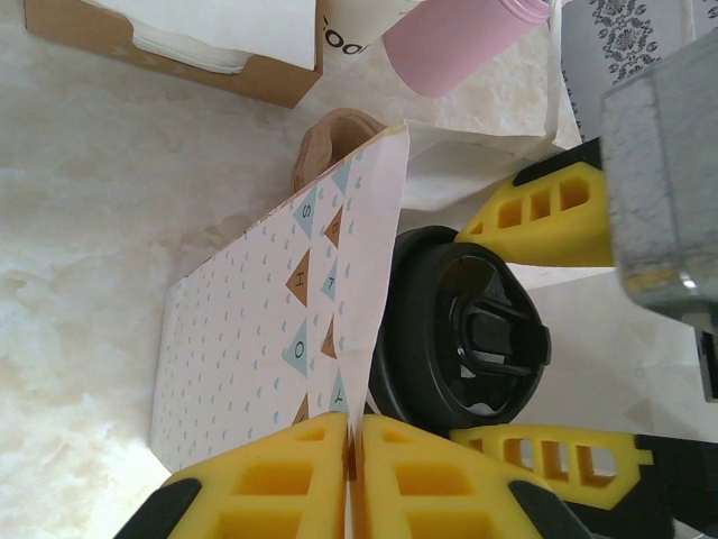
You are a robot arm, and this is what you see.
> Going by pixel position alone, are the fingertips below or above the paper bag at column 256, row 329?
Below.
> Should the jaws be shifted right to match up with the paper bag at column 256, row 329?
No.
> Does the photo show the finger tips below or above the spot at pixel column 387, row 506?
Above.
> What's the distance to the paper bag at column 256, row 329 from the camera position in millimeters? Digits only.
158
